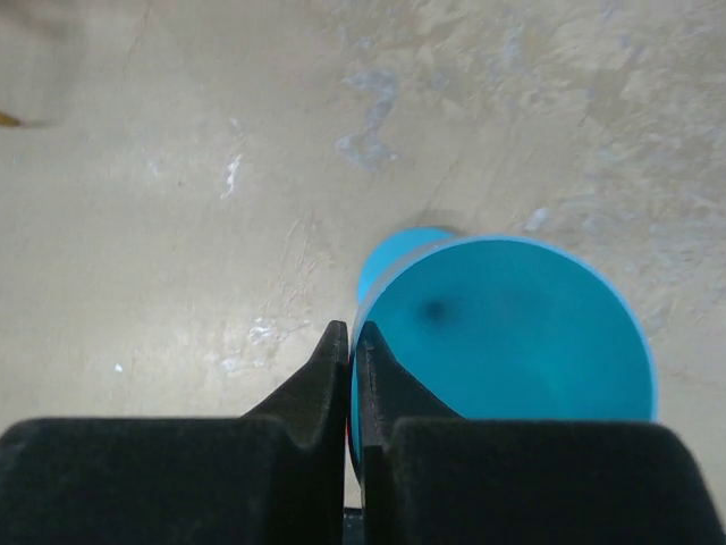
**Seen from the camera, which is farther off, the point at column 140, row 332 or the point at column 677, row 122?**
The point at column 140, row 332

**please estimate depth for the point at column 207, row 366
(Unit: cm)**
33.5 cm

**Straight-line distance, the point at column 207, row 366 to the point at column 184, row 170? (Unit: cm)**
13.1 cm

